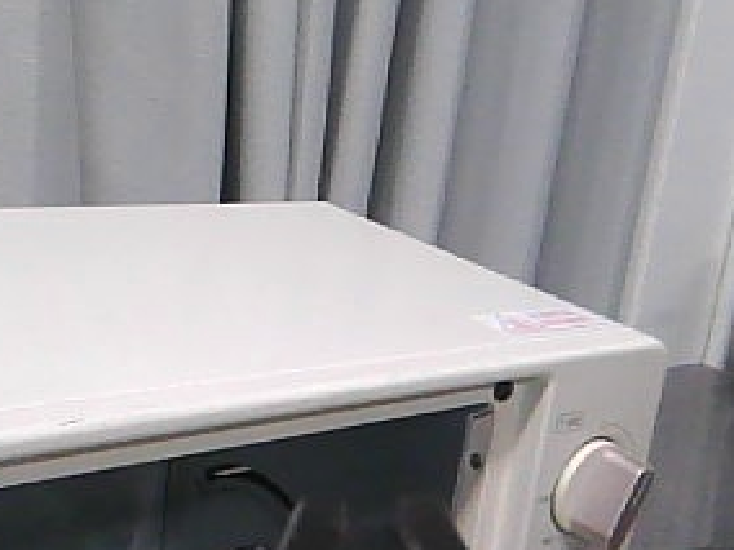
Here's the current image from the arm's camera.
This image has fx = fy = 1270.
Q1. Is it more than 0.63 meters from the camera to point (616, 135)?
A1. Yes

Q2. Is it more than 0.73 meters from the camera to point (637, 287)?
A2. Yes

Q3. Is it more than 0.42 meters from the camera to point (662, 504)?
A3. Yes

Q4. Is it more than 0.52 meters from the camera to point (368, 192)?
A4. Yes

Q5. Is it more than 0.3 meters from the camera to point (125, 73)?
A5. Yes

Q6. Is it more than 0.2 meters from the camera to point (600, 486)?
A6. Yes

